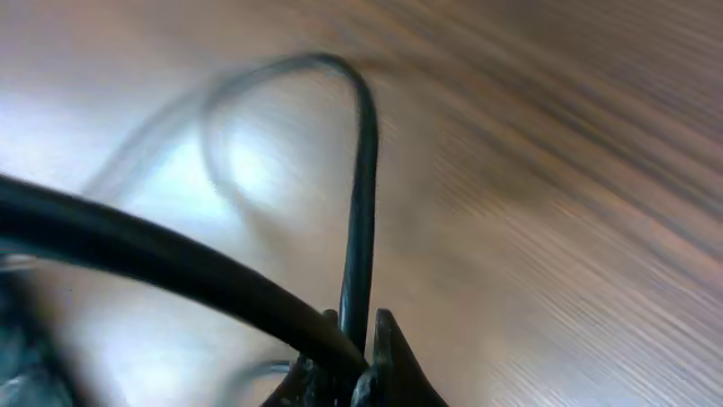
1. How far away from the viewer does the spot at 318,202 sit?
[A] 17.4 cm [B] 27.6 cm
[A]
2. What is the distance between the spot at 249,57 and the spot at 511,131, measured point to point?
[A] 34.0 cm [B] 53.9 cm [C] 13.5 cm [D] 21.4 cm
[C]
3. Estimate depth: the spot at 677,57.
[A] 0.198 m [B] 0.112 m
[B]
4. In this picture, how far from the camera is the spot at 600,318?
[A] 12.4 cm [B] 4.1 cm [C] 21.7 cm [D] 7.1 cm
[A]
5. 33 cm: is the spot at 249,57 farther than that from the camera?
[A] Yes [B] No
[B]
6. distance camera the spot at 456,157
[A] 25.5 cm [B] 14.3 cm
[B]
